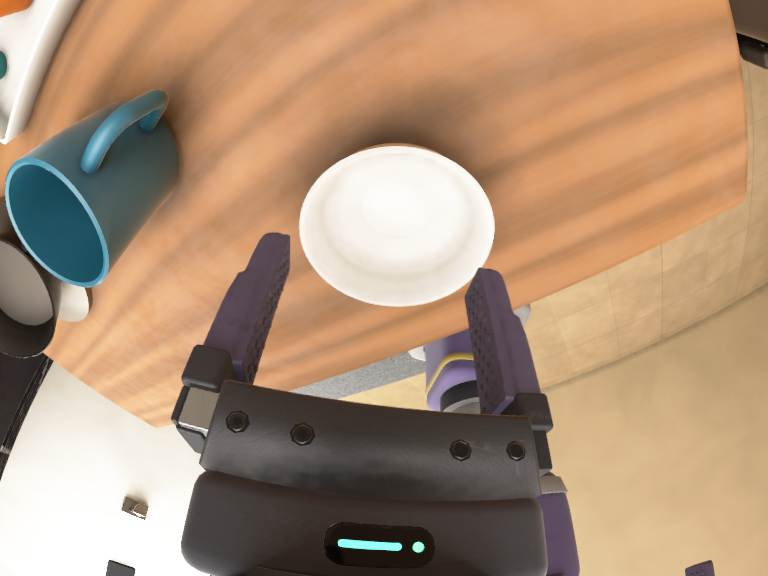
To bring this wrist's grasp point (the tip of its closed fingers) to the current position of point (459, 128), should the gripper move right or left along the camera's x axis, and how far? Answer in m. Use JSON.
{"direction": "right", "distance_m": 0.045}

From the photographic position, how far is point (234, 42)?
0.15m

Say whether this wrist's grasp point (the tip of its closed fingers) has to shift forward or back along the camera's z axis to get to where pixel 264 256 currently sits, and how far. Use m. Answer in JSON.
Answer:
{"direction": "back", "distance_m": 0.021}

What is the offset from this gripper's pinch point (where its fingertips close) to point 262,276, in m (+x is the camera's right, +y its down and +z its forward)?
(-0.037, 0.004, -0.026)

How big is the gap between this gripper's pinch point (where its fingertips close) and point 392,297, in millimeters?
103

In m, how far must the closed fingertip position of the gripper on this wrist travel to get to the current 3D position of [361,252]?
0.11

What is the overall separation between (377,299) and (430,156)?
104 mm

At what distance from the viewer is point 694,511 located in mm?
997

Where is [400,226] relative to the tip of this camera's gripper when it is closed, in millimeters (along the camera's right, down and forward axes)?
(11, -33, 100)

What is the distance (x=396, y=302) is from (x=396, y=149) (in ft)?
0.34

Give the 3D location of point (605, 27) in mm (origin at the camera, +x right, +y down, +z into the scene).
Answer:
(125, -147, 131)

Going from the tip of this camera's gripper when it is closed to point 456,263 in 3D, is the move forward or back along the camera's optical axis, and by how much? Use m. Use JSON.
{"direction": "forward", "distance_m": 0.092}

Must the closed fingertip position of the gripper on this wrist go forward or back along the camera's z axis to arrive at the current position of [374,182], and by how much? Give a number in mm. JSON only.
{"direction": "forward", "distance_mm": 78}

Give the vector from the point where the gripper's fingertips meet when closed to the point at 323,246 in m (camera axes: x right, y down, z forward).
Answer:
(-0.037, -0.018, 0.085)

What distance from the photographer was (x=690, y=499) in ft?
3.45

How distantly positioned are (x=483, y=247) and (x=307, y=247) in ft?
0.34

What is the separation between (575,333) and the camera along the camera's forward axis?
1.64 metres

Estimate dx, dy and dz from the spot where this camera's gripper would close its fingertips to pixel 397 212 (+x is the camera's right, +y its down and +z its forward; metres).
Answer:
(0.009, -0.041, 0.093)

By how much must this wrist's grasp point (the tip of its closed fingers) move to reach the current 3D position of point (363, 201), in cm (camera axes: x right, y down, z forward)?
(-1.2, -4.7, 8.8)

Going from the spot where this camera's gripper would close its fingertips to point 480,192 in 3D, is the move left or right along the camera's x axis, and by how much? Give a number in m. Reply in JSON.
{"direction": "right", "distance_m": 0.050}
